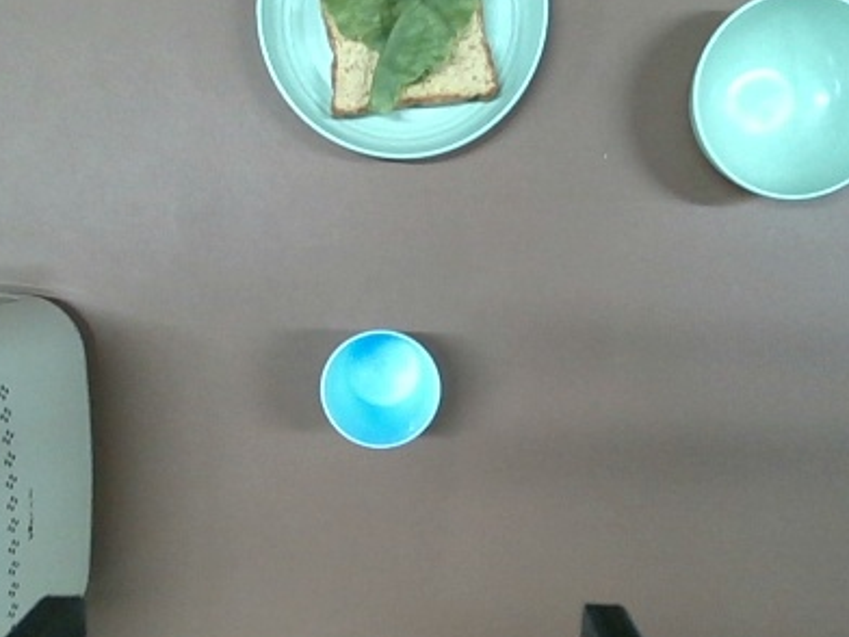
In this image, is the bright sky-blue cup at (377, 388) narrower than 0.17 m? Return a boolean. True
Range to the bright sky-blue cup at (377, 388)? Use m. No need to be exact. 0.61 m
